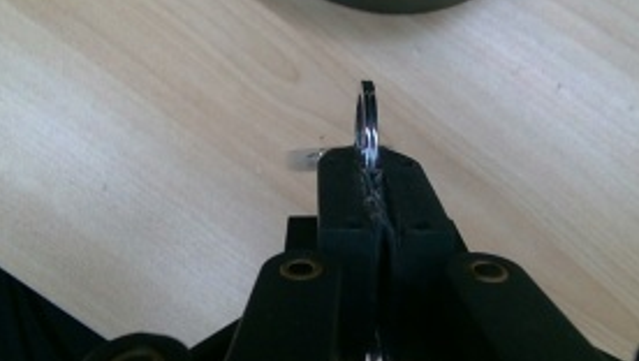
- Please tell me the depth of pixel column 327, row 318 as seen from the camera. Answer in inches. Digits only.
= 2.5
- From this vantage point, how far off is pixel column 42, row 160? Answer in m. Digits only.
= 0.206
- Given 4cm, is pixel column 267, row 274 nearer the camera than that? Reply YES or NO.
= NO
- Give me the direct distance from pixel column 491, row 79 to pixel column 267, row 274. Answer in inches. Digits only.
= 6.6
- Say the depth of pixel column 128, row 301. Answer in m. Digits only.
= 0.209
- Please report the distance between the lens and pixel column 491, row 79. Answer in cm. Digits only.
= 20.9
